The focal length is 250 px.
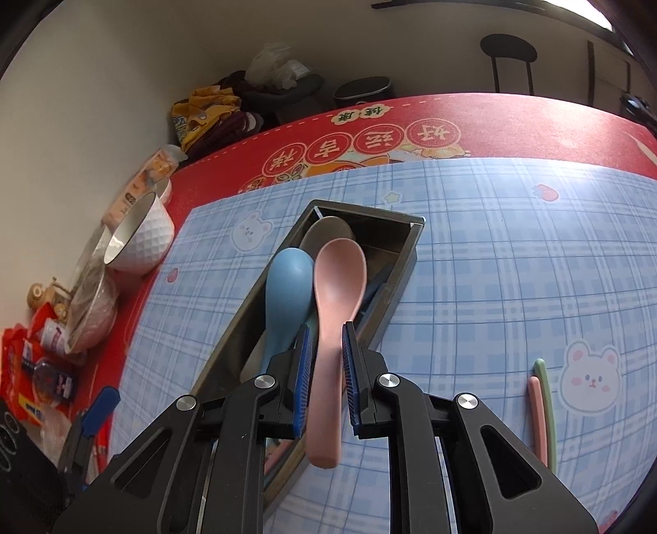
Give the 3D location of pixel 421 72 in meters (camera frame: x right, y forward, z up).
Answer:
(0.408, 0.743, 0.833)

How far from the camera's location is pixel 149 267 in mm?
334

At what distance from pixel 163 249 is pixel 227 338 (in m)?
0.272

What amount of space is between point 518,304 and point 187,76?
124.2 cm

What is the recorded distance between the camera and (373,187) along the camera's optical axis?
24.6cm

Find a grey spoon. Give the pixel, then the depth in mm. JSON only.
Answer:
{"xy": [328, 229], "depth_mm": 192}

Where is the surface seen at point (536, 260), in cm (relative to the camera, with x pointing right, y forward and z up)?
(16.2, 14.2, 1.0)

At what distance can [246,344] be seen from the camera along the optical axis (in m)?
0.176

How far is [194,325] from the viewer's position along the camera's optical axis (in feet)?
0.795

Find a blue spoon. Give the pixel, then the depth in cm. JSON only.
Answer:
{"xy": [287, 288], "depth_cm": 16.5}

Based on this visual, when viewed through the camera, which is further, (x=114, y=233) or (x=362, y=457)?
(x=114, y=233)

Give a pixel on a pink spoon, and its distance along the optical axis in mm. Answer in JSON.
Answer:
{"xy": [338, 279], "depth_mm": 141}

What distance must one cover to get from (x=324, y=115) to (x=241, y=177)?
0.618 ft

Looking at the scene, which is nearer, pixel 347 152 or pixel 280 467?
pixel 280 467

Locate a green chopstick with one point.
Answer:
[549, 410]

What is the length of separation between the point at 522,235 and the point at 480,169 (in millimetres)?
89

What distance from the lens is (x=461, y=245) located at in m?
0.176

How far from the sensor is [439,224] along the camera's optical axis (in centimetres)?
19.4

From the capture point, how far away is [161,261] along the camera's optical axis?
13.77 inches

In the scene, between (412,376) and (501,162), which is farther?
(501,162)

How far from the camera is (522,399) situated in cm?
10.5

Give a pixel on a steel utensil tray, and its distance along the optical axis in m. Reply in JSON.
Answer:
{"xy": [404, 263], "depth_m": 0.144}
